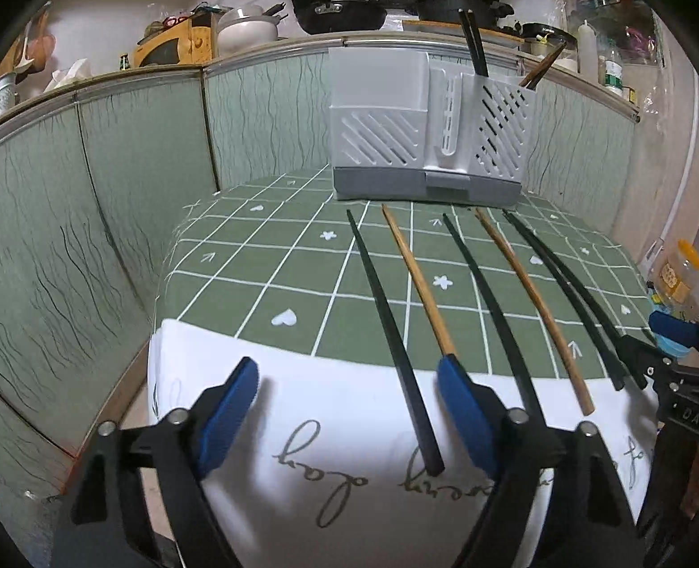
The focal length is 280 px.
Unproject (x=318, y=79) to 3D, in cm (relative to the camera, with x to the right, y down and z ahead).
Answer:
(-7.9, -53.5, 57.2)

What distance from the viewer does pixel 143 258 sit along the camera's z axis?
56.5cm

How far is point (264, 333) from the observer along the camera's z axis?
6.10 inches

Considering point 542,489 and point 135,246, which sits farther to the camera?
point 135,246

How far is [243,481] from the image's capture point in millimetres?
85

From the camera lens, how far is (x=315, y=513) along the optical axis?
0.077 m

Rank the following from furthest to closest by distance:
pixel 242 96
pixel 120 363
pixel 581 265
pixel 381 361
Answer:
pixel 242 96, pixel 120 363, pixel 581 265, pixel 381 361

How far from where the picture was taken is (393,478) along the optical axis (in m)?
0.090

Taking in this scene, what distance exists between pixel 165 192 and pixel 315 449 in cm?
77.3

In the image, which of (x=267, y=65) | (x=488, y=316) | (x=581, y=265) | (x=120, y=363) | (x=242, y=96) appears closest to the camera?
(x=488, y=316)

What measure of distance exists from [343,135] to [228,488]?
1.006 ft

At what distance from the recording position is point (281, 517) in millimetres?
74

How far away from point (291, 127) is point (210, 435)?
0.782 m

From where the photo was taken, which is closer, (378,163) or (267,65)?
(378,163)

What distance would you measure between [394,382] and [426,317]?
0.051 meters

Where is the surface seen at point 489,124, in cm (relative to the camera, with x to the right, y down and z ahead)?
(15.7, -18.0, 24.1)

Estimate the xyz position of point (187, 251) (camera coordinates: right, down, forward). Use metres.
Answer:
(-0.155, -0.032, 0.230)

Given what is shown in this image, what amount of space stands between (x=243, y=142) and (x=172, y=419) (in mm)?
849

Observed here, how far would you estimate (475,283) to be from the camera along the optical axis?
0.187 meters

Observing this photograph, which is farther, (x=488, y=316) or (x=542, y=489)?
(x=488, y=316)

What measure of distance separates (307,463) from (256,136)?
32.79 inches

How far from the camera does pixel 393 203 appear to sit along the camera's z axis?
0.301 metres

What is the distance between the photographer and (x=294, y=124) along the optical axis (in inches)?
26.01
